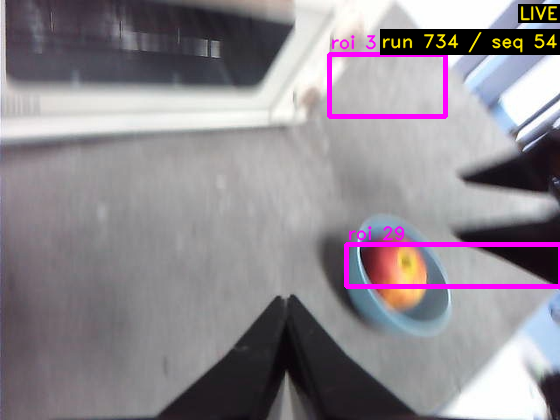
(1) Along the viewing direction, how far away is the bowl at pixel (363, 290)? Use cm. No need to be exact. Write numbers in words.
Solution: thirty-nine centimetres
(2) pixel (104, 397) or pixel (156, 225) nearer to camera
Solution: pixel (104, 397)
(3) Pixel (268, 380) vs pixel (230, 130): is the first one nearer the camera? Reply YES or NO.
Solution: YES
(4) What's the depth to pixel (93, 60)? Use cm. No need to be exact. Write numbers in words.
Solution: thirty centimetres
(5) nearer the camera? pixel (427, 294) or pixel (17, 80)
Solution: pixel (17, 80)
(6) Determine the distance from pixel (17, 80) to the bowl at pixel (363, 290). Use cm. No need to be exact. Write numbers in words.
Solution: thirty-three centimetres
